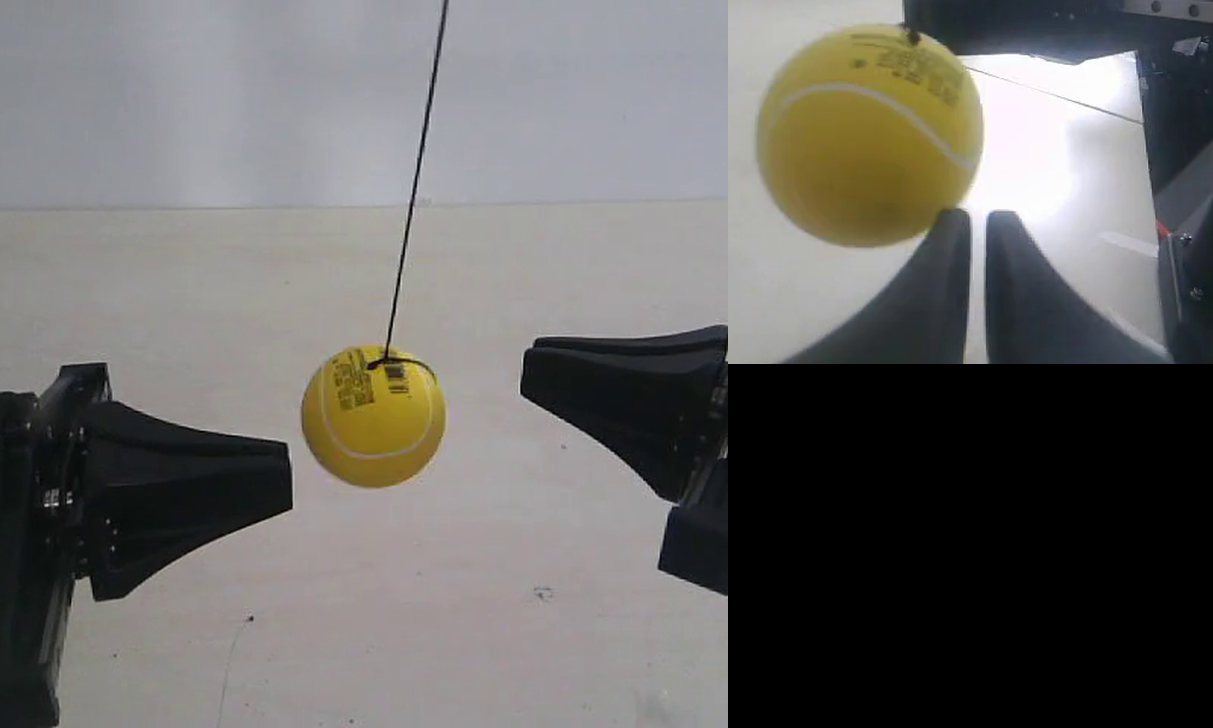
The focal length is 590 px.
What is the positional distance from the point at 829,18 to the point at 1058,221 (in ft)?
1.680

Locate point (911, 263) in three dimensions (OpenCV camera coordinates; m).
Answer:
(-0.009, 0.012, 0.092)

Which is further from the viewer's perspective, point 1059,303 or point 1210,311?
point 1210,311

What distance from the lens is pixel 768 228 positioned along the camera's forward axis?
45.0 cm

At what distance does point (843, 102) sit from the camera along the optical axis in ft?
0.436

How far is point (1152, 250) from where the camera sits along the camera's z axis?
1.778 ft

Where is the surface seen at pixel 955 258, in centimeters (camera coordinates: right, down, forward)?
(-0.2, 1.2, 9.6)

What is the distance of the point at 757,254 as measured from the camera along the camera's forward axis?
16.81 inches

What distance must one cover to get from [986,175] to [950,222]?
1.569ft

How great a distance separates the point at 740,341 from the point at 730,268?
63 mm

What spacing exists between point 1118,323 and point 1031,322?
39.5cm

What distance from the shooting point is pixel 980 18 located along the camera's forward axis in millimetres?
221

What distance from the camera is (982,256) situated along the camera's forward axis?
11.2cm

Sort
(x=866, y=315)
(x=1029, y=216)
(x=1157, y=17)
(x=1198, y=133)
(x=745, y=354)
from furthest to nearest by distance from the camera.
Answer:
(x=1198, y=133) → (x=1029, y=216) → (x=745, y=354) → (x=1157, y=17) → (x=866, y=315)

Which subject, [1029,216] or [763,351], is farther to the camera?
[1029,216]

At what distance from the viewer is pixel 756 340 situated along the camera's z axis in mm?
369

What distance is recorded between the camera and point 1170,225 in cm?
129.1

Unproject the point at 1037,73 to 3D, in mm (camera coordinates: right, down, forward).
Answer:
(99, -160, 864)

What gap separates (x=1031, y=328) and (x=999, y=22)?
16.8 centimetres

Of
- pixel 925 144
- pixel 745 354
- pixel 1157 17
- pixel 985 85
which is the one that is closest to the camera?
pixel 925 144

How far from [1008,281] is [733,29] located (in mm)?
763

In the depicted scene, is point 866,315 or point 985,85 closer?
point 866,315

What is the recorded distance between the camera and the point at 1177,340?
17.01 inches
